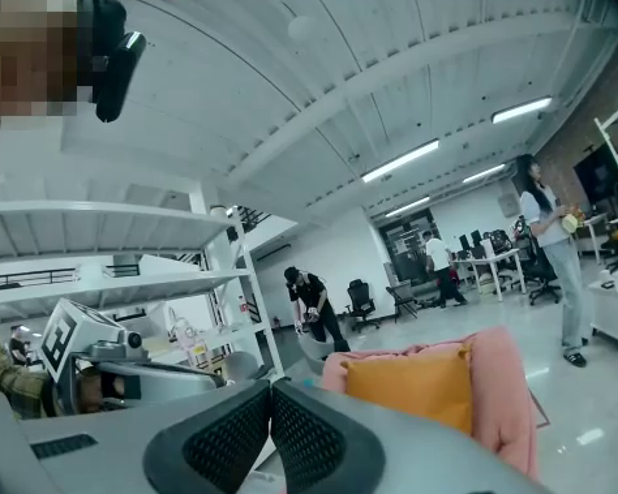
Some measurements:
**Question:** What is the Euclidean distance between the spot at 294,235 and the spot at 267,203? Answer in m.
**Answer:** That's roughly 2.301 meters.

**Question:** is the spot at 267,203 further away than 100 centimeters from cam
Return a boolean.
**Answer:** True

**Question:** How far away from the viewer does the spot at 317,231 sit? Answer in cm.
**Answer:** I'd estimate 520.5 centimeters.

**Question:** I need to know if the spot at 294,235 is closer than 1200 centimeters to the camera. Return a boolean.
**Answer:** True

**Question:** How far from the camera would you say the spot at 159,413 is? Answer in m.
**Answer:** Looks like 0.042 meters.

